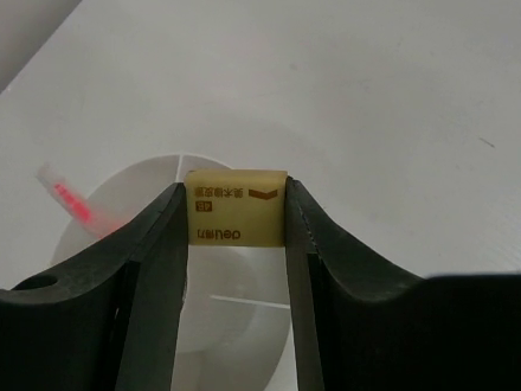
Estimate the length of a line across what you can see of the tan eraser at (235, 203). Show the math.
Physical size ≈ 2.3 cm
Edges: (234, 245), (236, 169)
Size in the image = √((236 − 234)² + (245 − 169)²) = 76 px
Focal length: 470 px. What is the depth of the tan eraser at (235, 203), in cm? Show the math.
Depth = focal length × physical size ÷ size in the image = 470 × 2.3 ÷ 76 = 14.2 cm
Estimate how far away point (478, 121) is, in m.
0.31
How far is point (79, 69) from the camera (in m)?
0.45
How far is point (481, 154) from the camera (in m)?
0.30
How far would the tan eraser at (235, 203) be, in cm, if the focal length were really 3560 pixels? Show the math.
Depth = focal length × physical size ÷ size in the image = 3560 × 2.3 ÷ 76 = 107.7 cm
